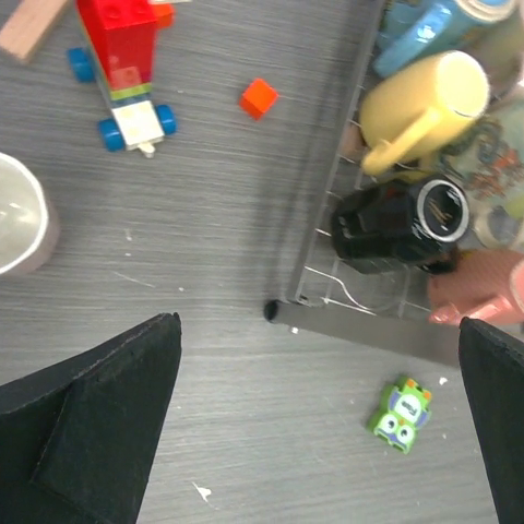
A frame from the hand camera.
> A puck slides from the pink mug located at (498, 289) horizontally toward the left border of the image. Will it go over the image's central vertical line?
yes
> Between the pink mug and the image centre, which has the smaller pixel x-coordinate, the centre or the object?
the centre
